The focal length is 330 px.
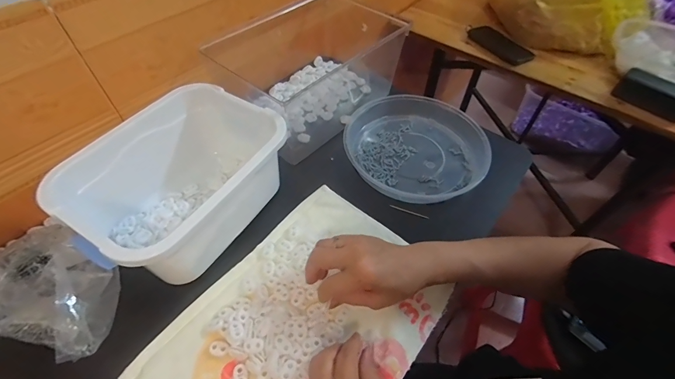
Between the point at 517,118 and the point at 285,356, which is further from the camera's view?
the point at 517,118

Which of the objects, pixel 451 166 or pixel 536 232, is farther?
pixel 536 232

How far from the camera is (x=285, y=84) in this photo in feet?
2.154

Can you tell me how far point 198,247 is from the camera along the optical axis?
1.325 feet

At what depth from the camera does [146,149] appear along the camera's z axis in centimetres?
47.9

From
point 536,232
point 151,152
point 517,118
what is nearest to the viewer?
point 151,152

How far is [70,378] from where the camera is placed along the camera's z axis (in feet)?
1.417

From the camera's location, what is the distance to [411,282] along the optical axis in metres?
0.344

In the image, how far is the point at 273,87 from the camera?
2.141 ft

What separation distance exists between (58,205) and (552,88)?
92.6cm

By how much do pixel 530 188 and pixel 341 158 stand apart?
1.274 metres

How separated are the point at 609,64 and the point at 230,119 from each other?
0.893m

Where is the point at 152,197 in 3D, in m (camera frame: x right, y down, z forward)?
(-0.273, 0.012, 0.497)

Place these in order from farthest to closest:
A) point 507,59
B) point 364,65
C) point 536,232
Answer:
point 536,232 → point 507,59 → point 364,65

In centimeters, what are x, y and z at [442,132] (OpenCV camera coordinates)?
(19.5, -10.6, 60.8)

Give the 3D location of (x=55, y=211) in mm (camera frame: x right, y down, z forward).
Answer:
(-293, 22, 351)

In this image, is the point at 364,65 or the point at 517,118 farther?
the point at 517,118

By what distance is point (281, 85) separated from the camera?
655mm

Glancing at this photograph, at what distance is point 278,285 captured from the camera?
1.362ft

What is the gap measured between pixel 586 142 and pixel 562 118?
17.1cm

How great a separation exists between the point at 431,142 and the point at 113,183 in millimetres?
496

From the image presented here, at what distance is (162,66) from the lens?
493 millimetres

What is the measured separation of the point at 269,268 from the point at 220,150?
23.5 centimetres
